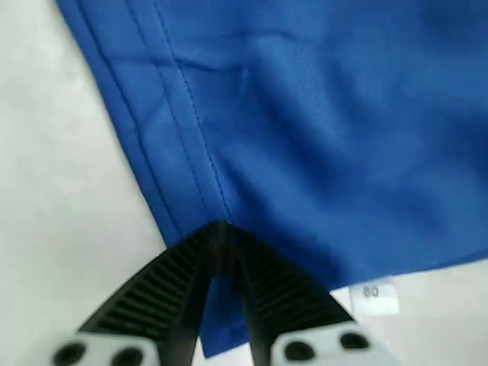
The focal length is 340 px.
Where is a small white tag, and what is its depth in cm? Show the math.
Position in the image: (374, 297)
Edges: (351, 301), (396, 294)
Apparent span = √((396 - 351)² + (301 - 294)²) = 46 px
Physical span ≈ 1.7 cm
Distance = focal length · physical span / apparent span = 340 · 1.7 / 46 = 12.6 cm
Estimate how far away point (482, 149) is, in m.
0.125
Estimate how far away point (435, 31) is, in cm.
11.6
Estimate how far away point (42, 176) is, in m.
0.132
